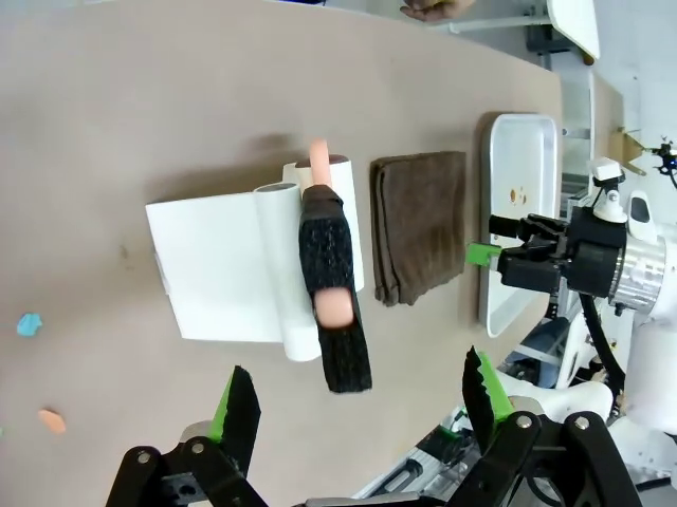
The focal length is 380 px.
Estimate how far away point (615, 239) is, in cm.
29.1
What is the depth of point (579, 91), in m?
3.034
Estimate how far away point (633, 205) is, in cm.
29.8
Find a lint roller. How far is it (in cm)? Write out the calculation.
Position in the image: (324, 292)
Endpoints: (301, 271), (352, 263)
Apparent span = √((352 - 301)² + (271 - 263)²) = 52 px
Actual span ≈ 2.0 cm
Depth = focal length · actual span / apparent span = 380 · 2.0 / 52 = 14.6 cm
